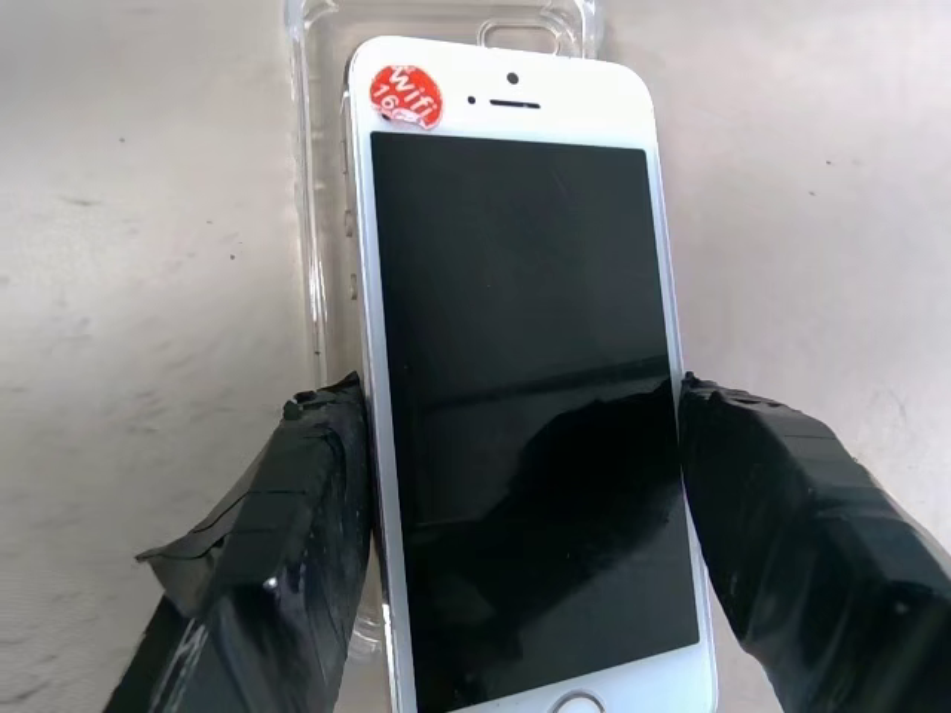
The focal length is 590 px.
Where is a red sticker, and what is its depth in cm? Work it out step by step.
Position in the image: (404, 92)
Opposite edges: (371, 84), (441, 104)
Span in the image = sqrt((441 - 371)^2 + (104 - 84)^2) = 73 px
True span ≈ 1.1 cm
Depth = focal length * true span / span in the image = 590 * 1.1 / 73 = 8.9 cm
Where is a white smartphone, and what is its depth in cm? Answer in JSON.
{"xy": [546, 585], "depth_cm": 9.0}
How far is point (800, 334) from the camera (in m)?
0.126
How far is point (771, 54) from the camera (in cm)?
13.0
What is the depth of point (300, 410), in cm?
8.3
